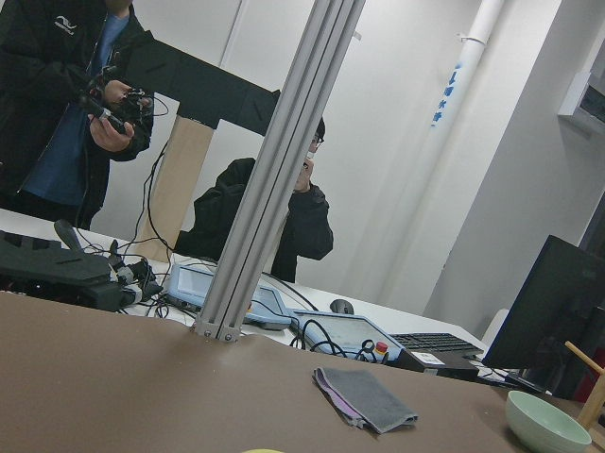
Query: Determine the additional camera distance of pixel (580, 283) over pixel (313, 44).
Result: Compared with pixel (313, 44), pixel (580, 283) is farther from the lens by 0.355 m.
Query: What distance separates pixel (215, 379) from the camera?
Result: From where the picture was taken, pixel (215, 379) is about 0.550 m away.
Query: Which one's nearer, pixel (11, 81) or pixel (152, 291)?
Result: Weighing pixel (11, 81) against pixel (152, 291) for camera distance, the nearer is pixel (152, 291).
